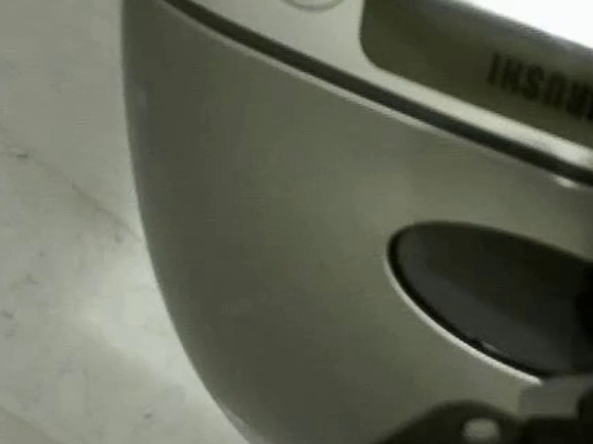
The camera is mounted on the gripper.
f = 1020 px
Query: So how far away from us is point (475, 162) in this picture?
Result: About 6 inches from the camera.
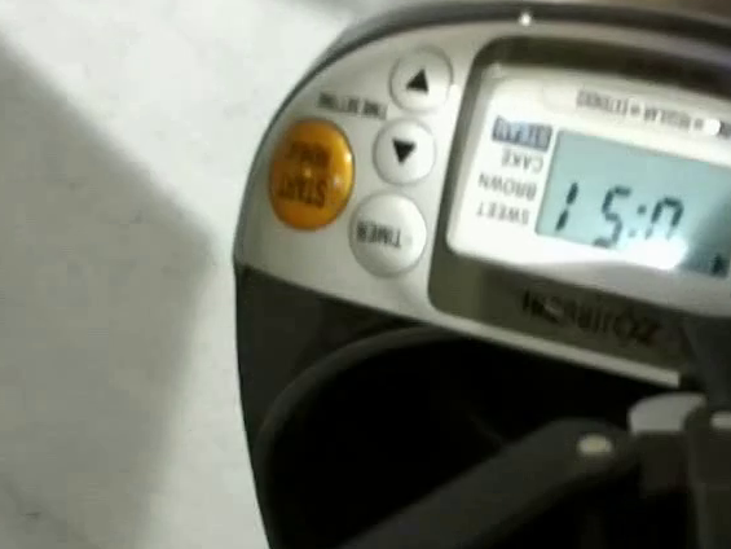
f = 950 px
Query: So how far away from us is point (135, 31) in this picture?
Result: About 18 inches from the camera.
